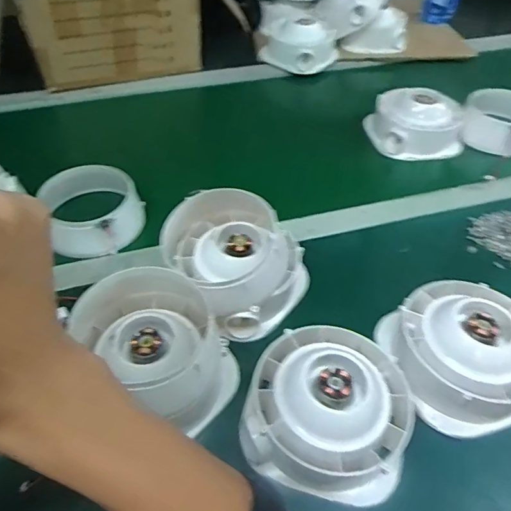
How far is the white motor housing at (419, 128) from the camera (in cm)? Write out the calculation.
Edge pixels: (362, 124), (461, 124)
True span ~ 16.1 cm
Span in the image = 461 - 362 = 99 px
Focal length ~ 430 px
Depth = focal length * true span / span in the image = 430 * 16.1 / 99 = 69.9 cm
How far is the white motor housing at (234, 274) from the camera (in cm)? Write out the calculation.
Edge pixels: (187, 196), (284, 318)
True span ~ 16.5 cm
Span in the image = sqrt((284 - 187)**2 + (318 - 196)**2) = 156 px
Depth = focal length * true span / span in the image = 430 * 16.5 / 156 = 45.5 cm
